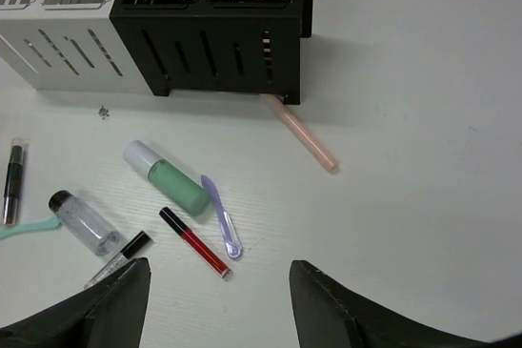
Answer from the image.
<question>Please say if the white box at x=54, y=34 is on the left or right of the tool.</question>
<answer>left</answer>
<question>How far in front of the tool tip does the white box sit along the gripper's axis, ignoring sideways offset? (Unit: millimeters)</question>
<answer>333</answer>
